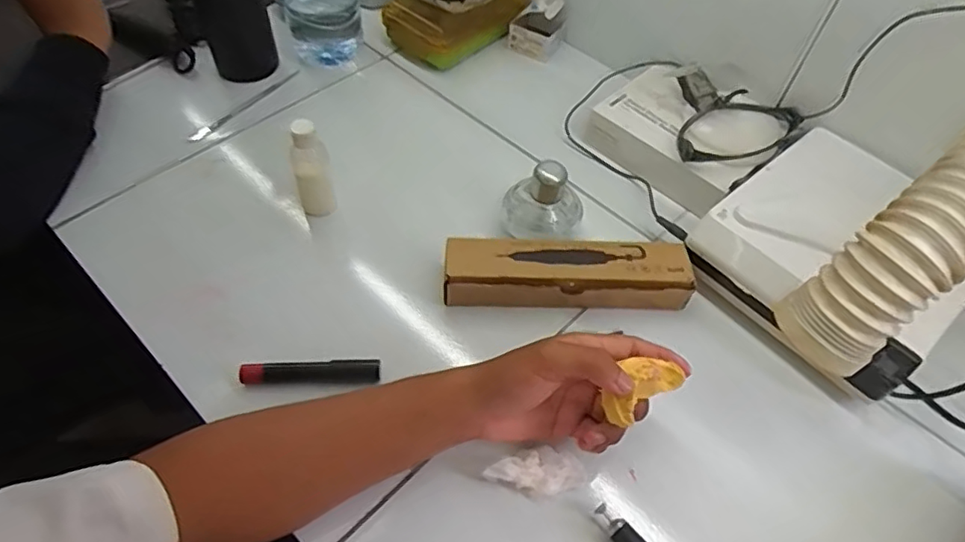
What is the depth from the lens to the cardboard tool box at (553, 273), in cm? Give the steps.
Opposite edges: (442, 272), (695, 278)
True span parallel to the image plane ≈ 22.2 cm
Span in pixels = √((695 − 442)² + (278 − 272)²) = 253 px
Focal length ≈ 590 px
Distance = focal length × true span / span in pixels = 590 × 22.2 / 253 = 51.8 cm
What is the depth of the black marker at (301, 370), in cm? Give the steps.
Opposite edges: (238, 372), (380, 371)
True span parallel to the image plane ≈ 11.2 cm
Span in pixels = √((380 − 238)² + (372 − 371)²) = 142 px
Distance = focal length × true span / span in pixels = 590 × 11.2 / 142 = 46.5 cm
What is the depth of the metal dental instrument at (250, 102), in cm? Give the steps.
Opposite edges: (187, 141), (299, 70)
True span parallel to the image plane ≈ 15.0 cm
Span in pixels = √((299 − 187)² + (141 − 70)²) = 133 px
Distance = focal length × true span / span in pixels = 590 × 15.0 / 133 = 66.5 cm
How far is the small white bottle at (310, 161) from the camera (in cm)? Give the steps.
Opposite edges: (302, 118), (319, 217)
True span parallel to the image plane ≈ 9.1 cm
Span in pixels = √((319 − 302)² + (217 − 118)²) = 100 px
Distance = focal length × true span / span in pixels = 590 × 9.1 / 100 = 53.7 cm
